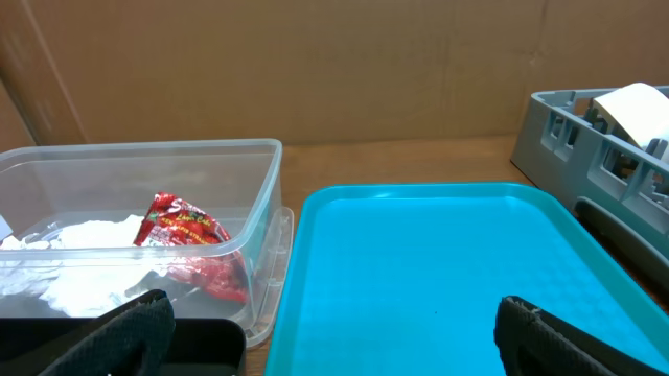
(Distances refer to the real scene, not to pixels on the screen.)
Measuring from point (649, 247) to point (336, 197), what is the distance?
31.4 cm

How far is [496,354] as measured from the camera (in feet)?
0.822

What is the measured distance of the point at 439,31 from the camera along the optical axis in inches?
20.66

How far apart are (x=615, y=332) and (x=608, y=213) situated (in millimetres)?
130

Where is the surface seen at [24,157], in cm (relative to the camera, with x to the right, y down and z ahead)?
(-34.5, -3.5, 37.3)

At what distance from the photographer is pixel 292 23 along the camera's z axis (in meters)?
0.518

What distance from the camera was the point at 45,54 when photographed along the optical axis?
0.545m

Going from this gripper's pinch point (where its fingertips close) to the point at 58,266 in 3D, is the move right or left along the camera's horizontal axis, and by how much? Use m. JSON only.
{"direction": "left", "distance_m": 0.188}

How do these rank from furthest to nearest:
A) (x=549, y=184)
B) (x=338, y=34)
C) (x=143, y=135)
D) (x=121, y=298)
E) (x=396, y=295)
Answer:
(x=143, y=135)
(x=338, y=34)
(x=549, y=184)
(x=396, y=295)
(x=121, y=298)

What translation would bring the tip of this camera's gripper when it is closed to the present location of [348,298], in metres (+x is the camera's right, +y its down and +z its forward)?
(0.013, 0.065, 0.210)

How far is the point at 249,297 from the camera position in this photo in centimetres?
25.6

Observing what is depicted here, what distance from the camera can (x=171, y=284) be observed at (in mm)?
240

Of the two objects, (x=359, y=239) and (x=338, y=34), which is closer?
(x=359, y=239)

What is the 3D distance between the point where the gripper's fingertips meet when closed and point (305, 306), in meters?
0.217

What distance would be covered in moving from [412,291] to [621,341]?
0.517 ft

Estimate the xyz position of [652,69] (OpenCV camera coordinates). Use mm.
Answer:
(528, -199, 560)

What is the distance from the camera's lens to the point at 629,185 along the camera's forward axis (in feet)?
1.043

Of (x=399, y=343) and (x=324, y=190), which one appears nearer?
(x=399, y=343)

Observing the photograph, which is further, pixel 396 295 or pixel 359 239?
pixel 359 239

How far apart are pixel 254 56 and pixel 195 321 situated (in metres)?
0.433

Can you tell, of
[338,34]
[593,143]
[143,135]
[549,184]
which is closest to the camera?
[593,143]

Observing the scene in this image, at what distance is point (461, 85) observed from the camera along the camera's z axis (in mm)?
569

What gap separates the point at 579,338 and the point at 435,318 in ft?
0.754

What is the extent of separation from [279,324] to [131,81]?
51.1 cm

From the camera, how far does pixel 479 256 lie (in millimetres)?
342

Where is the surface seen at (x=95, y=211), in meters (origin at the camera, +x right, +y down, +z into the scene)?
(-0.309, 0.029, 0.433)

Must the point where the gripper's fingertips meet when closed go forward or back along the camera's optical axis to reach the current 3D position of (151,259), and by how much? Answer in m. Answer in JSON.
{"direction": "forward", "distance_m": 0.124}
